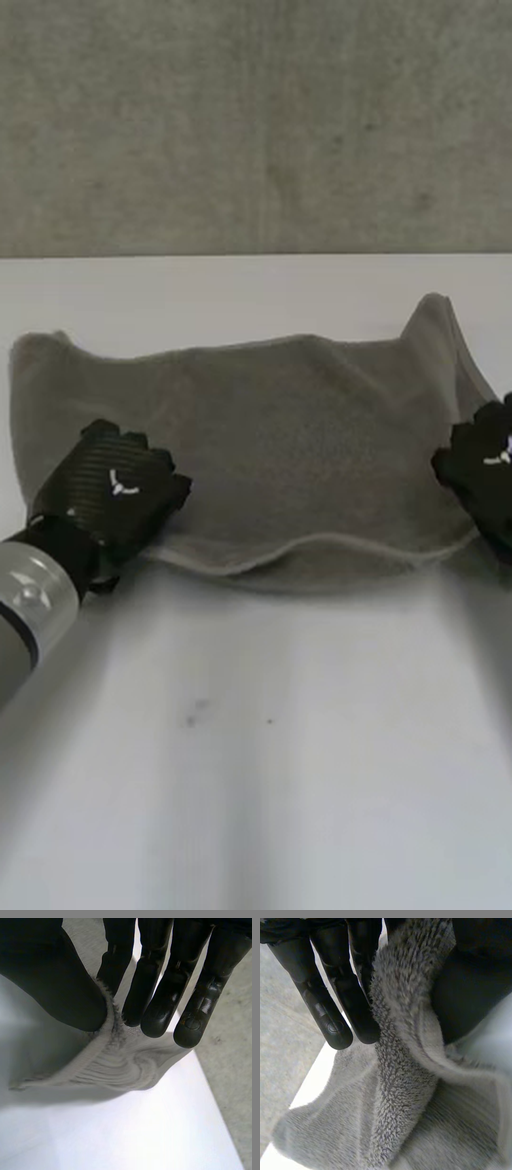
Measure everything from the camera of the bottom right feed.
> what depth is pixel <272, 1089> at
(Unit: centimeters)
56.0 cm.
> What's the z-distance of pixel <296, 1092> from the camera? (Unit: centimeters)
58.8 cm.
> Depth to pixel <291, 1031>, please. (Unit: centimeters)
59.3 cm.
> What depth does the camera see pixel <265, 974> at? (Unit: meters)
0.568 m.
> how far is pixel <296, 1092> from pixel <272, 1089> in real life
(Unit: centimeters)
5.9 cm.
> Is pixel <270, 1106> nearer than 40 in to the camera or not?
Yep.
